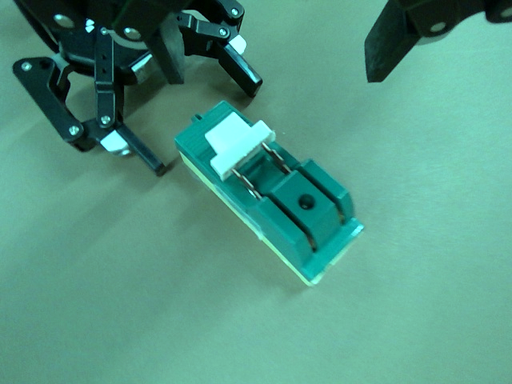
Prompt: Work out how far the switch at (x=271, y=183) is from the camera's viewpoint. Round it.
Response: Roughly 0.17 m

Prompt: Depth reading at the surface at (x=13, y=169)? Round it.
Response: Roughly 0.22 m

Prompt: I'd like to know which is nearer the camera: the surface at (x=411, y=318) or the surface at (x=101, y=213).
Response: The surface at (x=411, y=318)

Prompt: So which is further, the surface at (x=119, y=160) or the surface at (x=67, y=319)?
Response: The surface at (x=119, y=160)

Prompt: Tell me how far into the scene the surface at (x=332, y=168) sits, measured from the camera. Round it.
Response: Roughly 0.21 m

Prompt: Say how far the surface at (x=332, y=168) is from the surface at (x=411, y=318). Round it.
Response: Roughly 0.10 m

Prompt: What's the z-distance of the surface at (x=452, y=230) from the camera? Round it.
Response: Roughly 0.19 m

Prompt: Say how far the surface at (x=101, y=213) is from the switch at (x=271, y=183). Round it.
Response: Roughly 0.12 m

